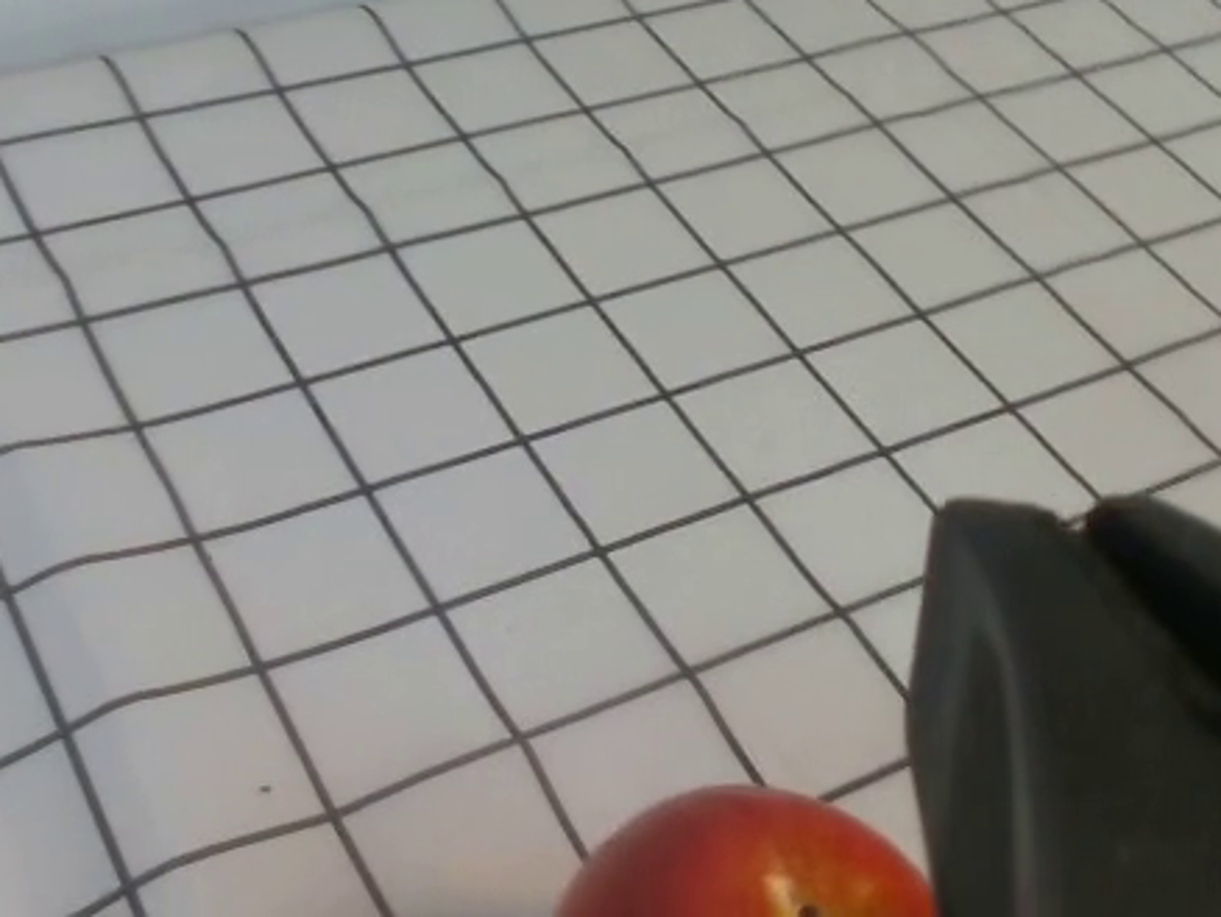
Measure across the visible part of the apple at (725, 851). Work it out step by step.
Physical size ≈ 5.6 cm
Edges: (595, 851), (899, 851)
Size in pixels = 899 − 595 = 304 px
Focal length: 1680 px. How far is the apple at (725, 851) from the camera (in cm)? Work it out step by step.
Depth = focal length × physical size ÷ size in pixels = 1680 × 5.6 ÷ 304 = 30.9 cm
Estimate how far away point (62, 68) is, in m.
0.549
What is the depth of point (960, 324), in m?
0.510
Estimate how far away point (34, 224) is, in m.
0.496
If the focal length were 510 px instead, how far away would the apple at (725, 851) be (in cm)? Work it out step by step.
Depth = focal length × physical size ÷ size in pixels = 510 × 5.6 ÷ 304 = 9.4 cm
